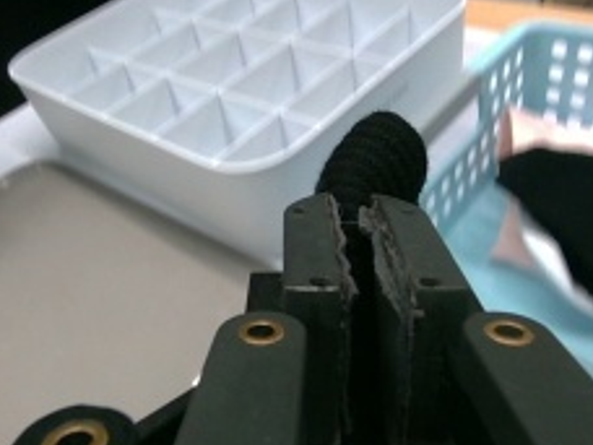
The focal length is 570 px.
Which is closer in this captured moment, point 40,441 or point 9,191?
point 40,441

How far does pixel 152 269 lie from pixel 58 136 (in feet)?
0.61

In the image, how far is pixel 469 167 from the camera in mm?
328

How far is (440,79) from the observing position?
39.3 cm

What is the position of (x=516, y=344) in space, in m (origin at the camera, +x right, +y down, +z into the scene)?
(0.026, 0.014, 0.067)

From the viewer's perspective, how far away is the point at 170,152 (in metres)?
0.33

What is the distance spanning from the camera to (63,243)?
0.40m

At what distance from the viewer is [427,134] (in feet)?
0.93

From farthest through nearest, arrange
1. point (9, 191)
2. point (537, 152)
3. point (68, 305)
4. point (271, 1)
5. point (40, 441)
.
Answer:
point (271, 1) → point (9, 191) → point (68, 305) → point (537, 152) → point (40, 441)

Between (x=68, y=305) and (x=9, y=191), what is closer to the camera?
(x=68, y=305)

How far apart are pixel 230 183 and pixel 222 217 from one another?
0.148 feet

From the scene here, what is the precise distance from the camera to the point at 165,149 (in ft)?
1.07

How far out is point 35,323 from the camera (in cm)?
35.1

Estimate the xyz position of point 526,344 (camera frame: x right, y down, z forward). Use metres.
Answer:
(0.027, 0.014, 0.067)

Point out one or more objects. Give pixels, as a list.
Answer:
- sock (373, 165)

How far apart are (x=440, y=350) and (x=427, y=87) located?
1.084 feet

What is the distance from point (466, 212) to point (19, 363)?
0.28m

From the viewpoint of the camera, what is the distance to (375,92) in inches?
13.06
